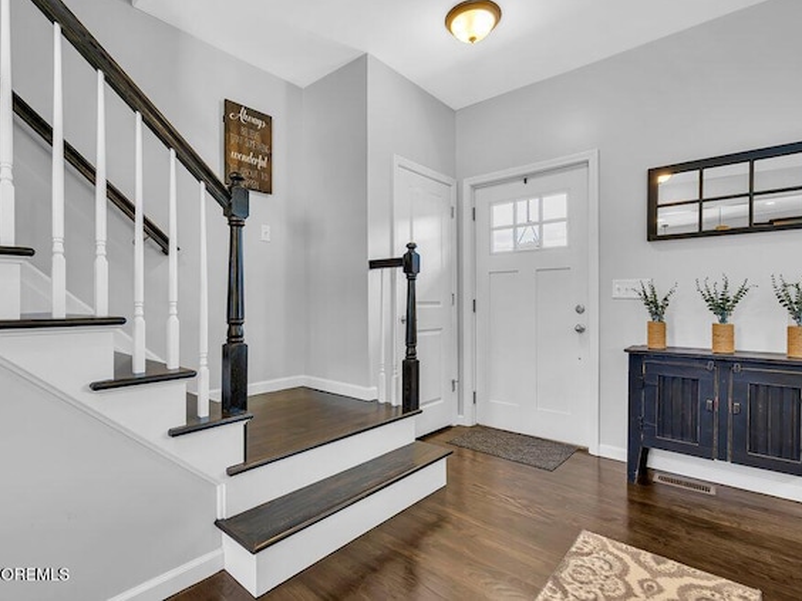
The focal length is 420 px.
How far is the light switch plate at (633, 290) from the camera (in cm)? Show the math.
Edge pixels: (612, 282), (650, 282)
Physical span: about 26.5 cm
Span in the image = 650 - 612 = 38 px
Distance = focal length * physical span / span in the image = 420 * 26.5 / 38 = 292.9 cm
